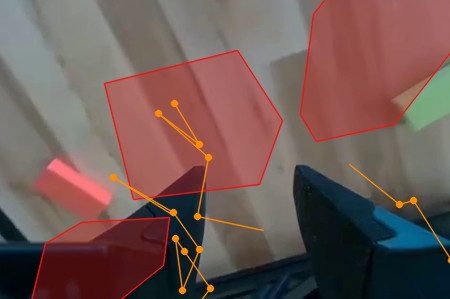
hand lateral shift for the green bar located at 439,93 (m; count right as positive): +0.151
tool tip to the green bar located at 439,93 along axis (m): 0.133
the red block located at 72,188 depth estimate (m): 0.272
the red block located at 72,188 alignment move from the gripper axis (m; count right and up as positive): (-0.141, -0.092)
